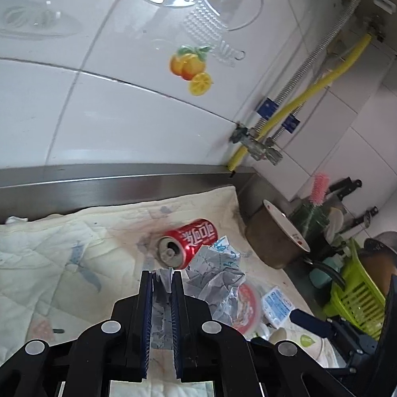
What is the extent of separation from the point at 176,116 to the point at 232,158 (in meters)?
0.288

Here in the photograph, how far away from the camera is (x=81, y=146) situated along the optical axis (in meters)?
0.246

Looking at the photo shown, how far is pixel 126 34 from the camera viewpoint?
185mm

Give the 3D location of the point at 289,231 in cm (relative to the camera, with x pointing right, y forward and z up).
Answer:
(26.7, 68.1, -9.1)

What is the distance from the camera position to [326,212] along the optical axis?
32.93 inches

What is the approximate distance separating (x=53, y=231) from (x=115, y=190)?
0.327 feet

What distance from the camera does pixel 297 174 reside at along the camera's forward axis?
2.345 ft

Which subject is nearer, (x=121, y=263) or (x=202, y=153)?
(x=121, y=263)

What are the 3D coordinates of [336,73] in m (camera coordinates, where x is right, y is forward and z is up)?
(0.316, 0.438, 0.278)

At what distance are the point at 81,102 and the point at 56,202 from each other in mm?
111

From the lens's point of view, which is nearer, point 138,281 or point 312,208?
point 138,281

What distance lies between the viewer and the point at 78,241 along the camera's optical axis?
286 mm

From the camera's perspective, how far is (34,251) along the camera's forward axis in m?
0.226

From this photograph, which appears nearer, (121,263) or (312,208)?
(121,263)

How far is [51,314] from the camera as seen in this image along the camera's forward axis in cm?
21.0

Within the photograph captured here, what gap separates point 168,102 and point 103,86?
0.106 meters

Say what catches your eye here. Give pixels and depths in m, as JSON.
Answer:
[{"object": "green basket", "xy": [357, 290], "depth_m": 0.560}, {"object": "crumpled white-and-blue paper", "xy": [214, 274], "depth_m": 0.146}]

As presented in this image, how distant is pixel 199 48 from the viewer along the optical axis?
10.39 inches
